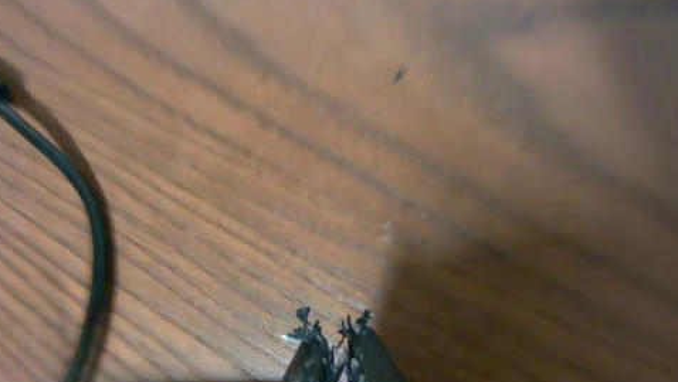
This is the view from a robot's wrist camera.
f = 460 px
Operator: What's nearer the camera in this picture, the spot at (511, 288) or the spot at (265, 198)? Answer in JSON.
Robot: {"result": "spot at (511, 288)"}
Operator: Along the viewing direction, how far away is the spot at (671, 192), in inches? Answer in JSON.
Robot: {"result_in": 4.4}
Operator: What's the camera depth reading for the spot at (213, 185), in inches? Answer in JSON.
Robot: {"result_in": 5.6}
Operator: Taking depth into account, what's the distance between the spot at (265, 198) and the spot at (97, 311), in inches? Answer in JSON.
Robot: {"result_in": 2.6}
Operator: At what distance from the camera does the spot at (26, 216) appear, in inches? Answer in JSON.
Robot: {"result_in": 6.2}
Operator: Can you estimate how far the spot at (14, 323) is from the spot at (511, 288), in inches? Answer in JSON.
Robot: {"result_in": 6.1}
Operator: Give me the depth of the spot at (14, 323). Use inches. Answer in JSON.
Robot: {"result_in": 5.8}
